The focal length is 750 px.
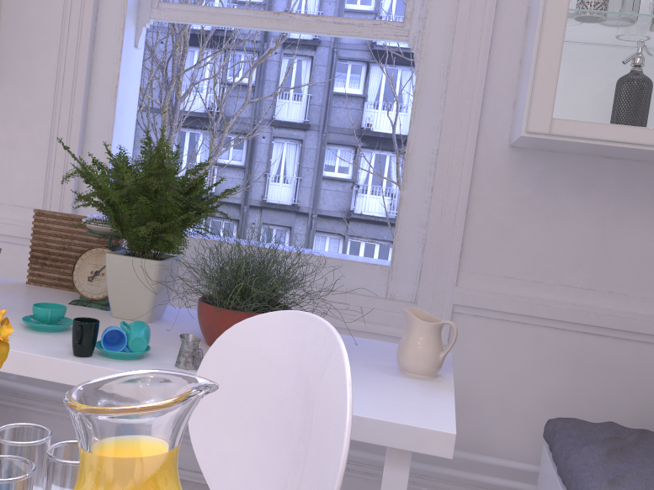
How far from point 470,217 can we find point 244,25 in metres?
1.03

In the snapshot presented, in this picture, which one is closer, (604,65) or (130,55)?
(604,65)

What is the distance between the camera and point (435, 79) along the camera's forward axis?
7.88ft

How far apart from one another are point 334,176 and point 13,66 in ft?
11.2

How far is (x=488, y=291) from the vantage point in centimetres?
237

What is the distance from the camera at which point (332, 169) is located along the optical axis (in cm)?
580

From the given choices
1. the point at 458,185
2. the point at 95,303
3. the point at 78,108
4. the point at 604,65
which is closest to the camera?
the point at 604,65

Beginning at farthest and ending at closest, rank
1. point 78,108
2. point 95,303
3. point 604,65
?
point 78,108 > point 95,303 > point 604,65

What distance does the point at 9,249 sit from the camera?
104 inches

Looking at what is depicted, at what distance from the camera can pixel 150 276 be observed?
193 cm

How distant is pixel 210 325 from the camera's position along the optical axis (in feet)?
5.80

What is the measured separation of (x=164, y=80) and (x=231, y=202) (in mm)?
1769

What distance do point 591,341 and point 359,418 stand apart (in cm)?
118

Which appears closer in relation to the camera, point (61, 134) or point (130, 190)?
point (130, 190)

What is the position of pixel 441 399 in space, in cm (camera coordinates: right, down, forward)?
(25, 33, 163)

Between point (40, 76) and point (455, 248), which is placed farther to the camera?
point (40, 76)

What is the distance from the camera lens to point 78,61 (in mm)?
2548

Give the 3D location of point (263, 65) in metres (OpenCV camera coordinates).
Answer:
(-0.50, -1.42, 5.83)

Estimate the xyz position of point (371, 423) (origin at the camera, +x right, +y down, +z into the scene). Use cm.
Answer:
(8, 34, 143)

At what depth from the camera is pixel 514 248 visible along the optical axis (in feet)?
7.75

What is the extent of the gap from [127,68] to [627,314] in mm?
1849

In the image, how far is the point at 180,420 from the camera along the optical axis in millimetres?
527

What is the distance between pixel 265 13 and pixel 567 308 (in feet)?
4.61
